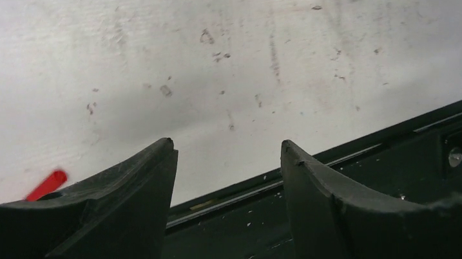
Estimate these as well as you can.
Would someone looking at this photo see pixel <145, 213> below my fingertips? yes
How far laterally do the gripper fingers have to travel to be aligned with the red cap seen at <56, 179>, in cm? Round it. left 14
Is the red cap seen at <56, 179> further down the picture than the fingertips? yes
